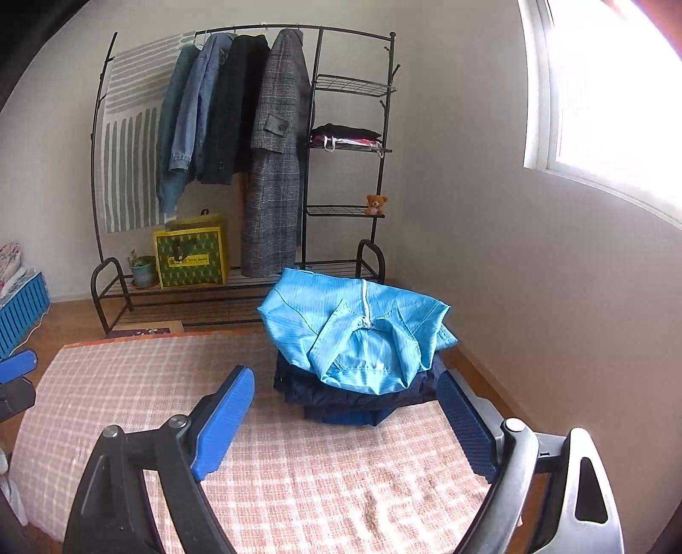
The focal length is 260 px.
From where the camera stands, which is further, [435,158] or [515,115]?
[435,158]

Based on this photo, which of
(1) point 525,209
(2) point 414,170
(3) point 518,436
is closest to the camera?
(3) point 518,436

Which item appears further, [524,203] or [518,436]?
[524,203]

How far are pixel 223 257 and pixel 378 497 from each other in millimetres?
1051

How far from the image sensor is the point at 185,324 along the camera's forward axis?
46.48 inches

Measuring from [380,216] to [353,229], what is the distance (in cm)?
43.3

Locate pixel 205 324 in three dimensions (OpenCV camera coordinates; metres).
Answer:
(-0.686, 0.133, 1.211)

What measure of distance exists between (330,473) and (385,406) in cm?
15.7

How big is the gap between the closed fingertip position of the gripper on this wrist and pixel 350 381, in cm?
28.1

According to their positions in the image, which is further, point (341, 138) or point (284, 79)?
point (341, 138)

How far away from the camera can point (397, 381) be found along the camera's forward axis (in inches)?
16.01

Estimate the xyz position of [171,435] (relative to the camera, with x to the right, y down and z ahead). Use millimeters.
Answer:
(-57, 46, 67)

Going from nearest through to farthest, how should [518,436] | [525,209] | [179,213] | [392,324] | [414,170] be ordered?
[518,436] < [392,324] < [525,209] < [179,213] < [414,170]

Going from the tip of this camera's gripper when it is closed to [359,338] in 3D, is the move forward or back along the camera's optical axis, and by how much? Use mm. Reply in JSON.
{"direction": "forward", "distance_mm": 337}

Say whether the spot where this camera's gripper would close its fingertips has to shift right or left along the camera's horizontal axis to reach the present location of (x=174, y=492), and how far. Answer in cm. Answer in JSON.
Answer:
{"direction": "left", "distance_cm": 4.6}

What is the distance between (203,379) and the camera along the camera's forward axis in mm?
545

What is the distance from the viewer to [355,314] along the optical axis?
50.1 centimetres

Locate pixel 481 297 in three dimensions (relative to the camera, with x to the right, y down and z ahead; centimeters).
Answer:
(65.4, -0.4, 111.2)

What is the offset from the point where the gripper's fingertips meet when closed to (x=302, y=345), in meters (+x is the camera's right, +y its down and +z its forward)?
(-0.063, 0.039, 0.288)

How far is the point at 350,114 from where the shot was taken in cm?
128.0

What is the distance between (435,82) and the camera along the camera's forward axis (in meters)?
1.13

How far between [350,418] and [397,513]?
0.683ft

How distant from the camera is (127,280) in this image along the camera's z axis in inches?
45.15

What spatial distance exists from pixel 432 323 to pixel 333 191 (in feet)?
4.08

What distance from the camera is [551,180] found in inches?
27.41

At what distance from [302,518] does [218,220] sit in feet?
3.71

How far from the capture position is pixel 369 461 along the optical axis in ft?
1.38
